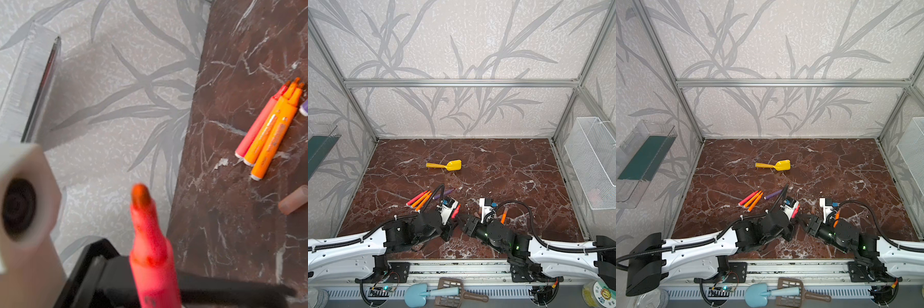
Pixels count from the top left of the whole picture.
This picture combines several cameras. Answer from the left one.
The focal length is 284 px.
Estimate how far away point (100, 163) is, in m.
0.69
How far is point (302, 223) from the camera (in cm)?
29.2
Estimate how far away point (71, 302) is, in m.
0.14
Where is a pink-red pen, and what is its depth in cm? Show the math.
Position in the image: (155, 255)
Edges: (129, 263), (172, 255)
Size in the image = √((172 − 129)² + (263 − 255)²) = 44 px
Real size ≈ 1.5 cm
Depth = focal length × real size / size in the image = 284 × 1.5 / 44 = 9.7 cm
